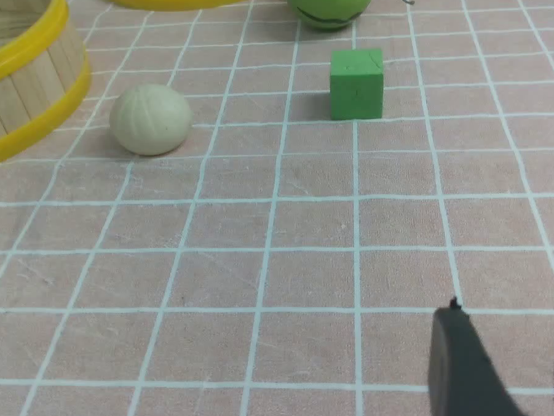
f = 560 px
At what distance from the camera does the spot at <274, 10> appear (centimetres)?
Approximately 52.9 centimetres.
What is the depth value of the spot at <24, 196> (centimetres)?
Approximately 36.1 centimetres.
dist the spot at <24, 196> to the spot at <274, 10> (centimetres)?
Approximately 29.2 centimetres.
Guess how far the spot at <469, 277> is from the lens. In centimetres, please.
Approximately 27.4 centimetres.
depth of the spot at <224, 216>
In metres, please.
Approximately 0.327 metres.
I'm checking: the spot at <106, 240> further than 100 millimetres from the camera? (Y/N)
Y.
